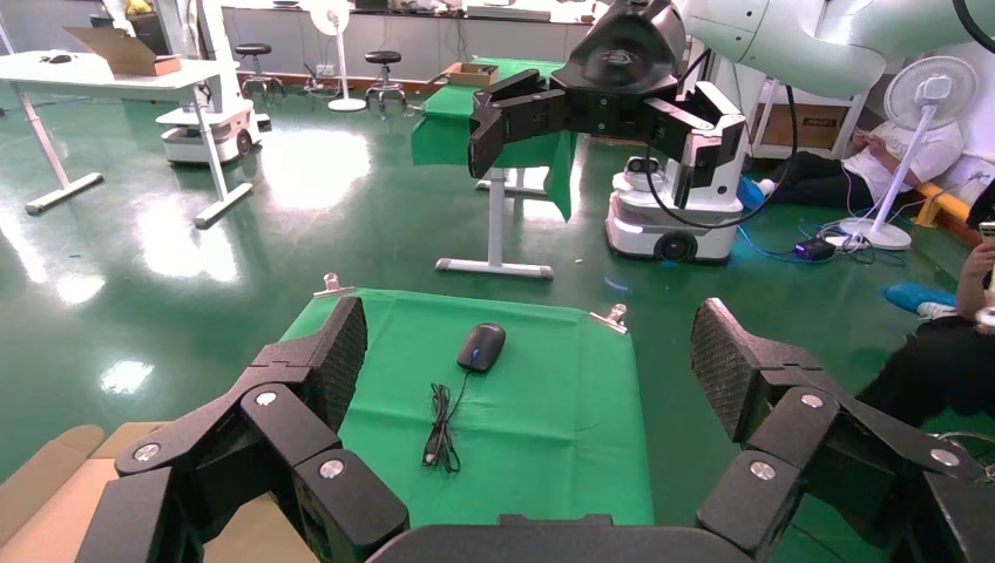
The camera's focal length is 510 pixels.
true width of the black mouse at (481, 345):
0.060 m.
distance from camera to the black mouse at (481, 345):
0.805 m.
